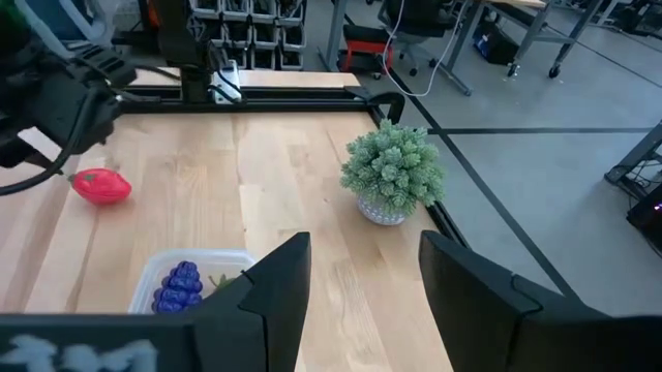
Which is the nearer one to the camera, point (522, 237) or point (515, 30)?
point (522, 237)

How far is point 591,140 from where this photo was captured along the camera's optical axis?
8.624ft

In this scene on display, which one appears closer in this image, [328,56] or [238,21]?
[238,21]

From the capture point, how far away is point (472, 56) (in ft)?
11.64

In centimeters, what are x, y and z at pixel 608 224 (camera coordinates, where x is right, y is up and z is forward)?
(160.1, -21.6, 192.2)

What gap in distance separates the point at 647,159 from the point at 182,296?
2855 millimetres

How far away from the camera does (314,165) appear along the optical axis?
0.60m

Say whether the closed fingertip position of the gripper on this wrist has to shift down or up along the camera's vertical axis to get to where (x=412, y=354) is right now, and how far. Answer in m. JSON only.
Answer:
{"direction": "down", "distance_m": 0.174}

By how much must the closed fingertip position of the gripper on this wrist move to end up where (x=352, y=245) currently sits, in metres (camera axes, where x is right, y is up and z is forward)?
(0.018, -0.065, 0.374)

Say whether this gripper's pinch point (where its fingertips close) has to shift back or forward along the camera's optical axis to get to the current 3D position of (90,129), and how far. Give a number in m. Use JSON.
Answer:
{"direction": "forward", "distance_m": 0.190}

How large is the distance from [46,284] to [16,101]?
212 millimetres

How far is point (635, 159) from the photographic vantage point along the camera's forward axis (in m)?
2.14

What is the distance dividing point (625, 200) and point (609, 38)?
4426mm

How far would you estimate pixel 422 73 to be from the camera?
3.01m

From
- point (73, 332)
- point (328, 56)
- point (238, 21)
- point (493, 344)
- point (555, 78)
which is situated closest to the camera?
point (73, 332)

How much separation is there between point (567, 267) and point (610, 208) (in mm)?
730

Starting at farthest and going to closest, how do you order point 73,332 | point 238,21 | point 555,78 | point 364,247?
point 555,78 > point 238,21 > point 364,247 > point 73,332

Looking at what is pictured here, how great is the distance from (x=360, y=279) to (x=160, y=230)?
0.28 m

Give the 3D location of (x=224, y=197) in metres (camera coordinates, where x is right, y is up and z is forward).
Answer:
(-0.163, -0.016, 0.509)

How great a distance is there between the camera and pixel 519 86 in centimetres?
318.2

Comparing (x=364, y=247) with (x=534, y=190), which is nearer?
(x=364, y=247)

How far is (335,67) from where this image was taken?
2.69 meters

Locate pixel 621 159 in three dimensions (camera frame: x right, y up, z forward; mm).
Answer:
(2150, 208, 2470)

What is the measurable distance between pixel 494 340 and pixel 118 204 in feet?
1.71

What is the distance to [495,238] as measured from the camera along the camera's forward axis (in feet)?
5.57

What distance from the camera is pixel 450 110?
2617mm

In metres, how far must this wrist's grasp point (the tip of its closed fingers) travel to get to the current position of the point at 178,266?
0.32
